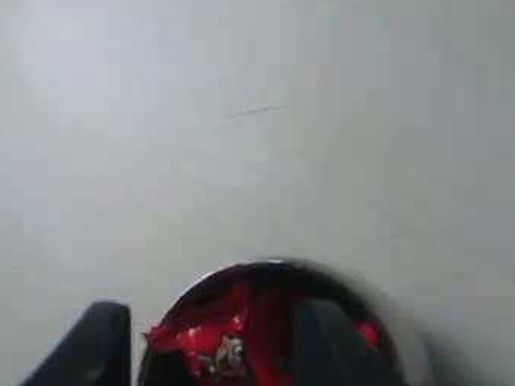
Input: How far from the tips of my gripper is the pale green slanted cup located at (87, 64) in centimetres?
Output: Not in this picture.
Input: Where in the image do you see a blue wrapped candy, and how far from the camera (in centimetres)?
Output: Not in this picture.
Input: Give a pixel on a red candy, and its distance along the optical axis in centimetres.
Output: (228, 357), 18.8 cm
